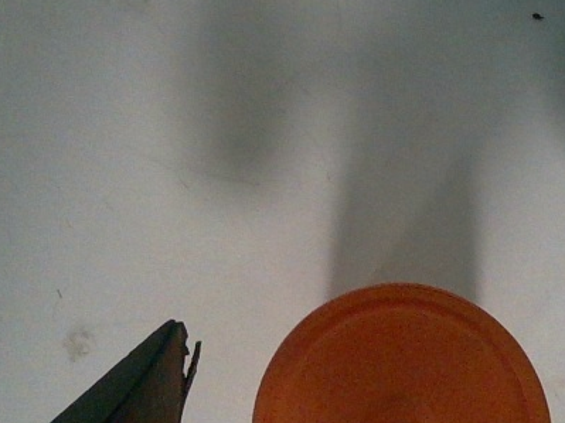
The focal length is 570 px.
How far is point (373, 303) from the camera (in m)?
0.09
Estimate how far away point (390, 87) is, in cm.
17.8
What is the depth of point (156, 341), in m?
0.09
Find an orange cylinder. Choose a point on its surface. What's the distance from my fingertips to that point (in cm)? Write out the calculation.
Where the fingertips would meet: pixel (390, 325), depth ≈ 10.0 cm
Orange cylinder: pixel (404, 413), depth ≈ 8.4 cm
Forward = object depth - fingertip depth = 8.4 - 10.0 = -1.6 cm
Right of the fingertips ≈ 0.1 cm
Down from the fingertips ≈ 1.0 cm
Straight-line distance = √(forward² + right² + down²) = √((-1.6)² + 0.1² + 1.0²) = 1.9 cm
